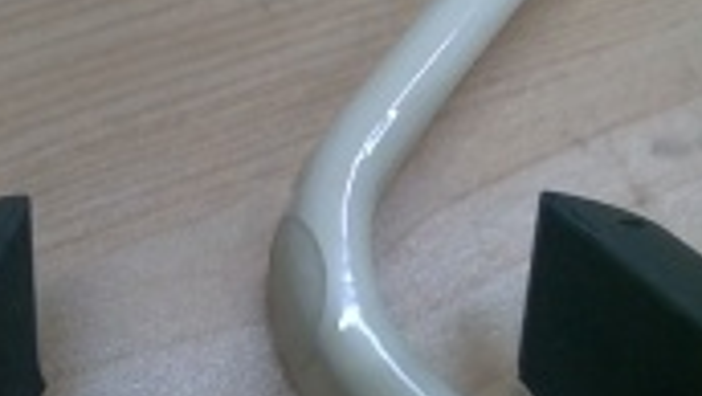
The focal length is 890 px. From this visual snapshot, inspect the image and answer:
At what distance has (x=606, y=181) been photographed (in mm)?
128

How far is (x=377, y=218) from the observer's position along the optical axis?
121 mm

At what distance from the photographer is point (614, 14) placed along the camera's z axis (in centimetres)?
14.2

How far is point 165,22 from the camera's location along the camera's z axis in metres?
0.13

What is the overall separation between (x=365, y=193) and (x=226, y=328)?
0.02 meters

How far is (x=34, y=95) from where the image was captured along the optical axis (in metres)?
0.12

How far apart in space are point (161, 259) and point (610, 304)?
0.181 ft

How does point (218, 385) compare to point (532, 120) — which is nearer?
point (218, 385)

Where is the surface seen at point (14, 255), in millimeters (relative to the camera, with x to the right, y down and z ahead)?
(-32, 5, 81)

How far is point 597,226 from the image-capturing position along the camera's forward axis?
0.09 metres

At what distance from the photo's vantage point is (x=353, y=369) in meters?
0.10

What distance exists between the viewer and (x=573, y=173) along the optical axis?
128mm

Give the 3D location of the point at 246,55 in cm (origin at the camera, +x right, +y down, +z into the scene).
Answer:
(-1.5, -2.1, 12.9)

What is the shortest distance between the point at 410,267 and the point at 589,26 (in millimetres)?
49

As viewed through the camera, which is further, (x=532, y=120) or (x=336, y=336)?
(x=532, y=120)

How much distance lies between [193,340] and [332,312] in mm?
18

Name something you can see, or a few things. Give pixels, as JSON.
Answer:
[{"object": "glossy cream ring", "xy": [344, 287]}]
